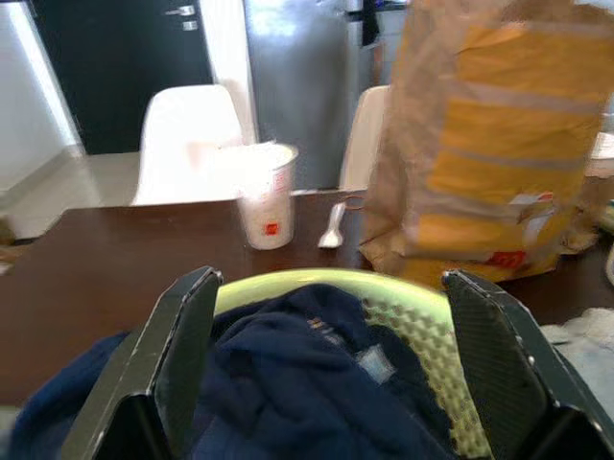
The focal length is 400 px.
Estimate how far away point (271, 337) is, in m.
0.26
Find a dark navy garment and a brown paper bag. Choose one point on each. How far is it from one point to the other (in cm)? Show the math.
Dark navy garment: pixel (303, 382), depth ≈ 23.7 cm
Brown paper bag: pixel (502, 88), depth ≈ 28.7 cm
Offset across the image ≈ 24.1 cm
Depth offset = 28.7 - 23.7 = 5.0 cm
Distance = √(offset across the image² + depth offset²) = √(24.1² + 5.0²) = 24.6 cm
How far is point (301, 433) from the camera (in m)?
0.21
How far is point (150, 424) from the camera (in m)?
0.07
